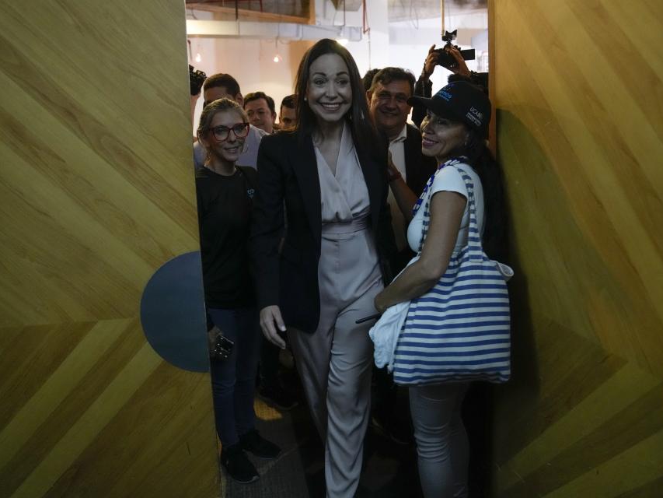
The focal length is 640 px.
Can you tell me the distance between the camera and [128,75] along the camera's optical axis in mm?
1656

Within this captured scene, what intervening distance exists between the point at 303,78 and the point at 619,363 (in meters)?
1.28

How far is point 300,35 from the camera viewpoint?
7.49 m

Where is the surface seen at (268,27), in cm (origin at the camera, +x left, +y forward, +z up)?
(71, 727, 250)

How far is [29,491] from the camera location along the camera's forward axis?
5.89 ft

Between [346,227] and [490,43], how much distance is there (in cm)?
78

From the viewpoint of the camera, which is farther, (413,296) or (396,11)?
(396,11)

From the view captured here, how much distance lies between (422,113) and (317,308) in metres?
1.15

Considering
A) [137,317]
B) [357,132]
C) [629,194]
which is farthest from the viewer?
[357,132]

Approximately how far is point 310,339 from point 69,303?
0.82 meters

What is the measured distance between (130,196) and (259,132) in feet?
6.69

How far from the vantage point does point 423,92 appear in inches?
114

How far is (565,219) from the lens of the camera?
176cm

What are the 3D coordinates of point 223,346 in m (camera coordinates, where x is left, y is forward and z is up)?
(0.40, 2.35, -0.36)

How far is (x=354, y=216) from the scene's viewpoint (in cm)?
216

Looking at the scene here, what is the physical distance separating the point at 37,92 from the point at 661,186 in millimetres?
1494

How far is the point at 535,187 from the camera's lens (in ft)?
6.25

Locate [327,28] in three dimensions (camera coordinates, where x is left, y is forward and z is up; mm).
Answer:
(46, 7688, 2638)

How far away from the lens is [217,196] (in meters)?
2.42

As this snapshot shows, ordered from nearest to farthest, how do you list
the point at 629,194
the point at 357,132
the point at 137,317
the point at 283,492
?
the point at 629,194 < the point at 137,317 < the point at 357,132 < the point at 283,492

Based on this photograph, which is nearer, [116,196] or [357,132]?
[116,196]

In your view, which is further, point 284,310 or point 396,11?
point 396,11

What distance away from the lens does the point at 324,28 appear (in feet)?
25.2
